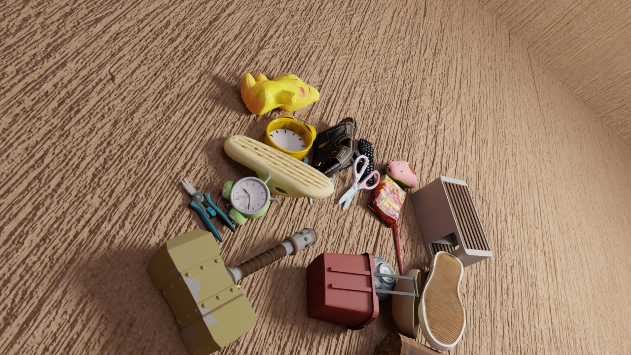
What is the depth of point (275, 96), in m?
1.077
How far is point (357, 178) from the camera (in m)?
1.150
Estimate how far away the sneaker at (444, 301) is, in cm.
106.5
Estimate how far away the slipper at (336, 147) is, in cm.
112.9
